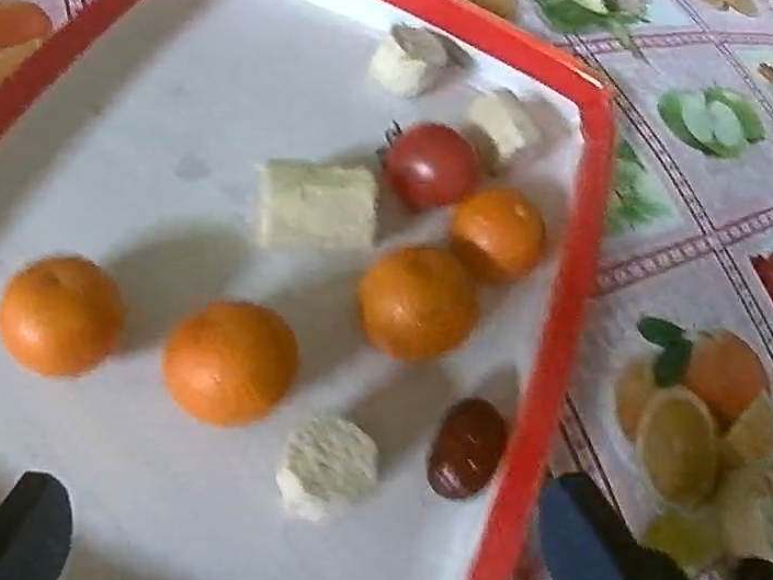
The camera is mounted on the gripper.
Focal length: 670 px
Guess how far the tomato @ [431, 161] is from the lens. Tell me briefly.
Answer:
From where the picture was taken, the tomato @ [431, 161] is about 22.0 centimeters away.
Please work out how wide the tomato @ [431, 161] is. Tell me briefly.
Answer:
The true width of the tomato @ [431, 161] is 3.0 centimeters.
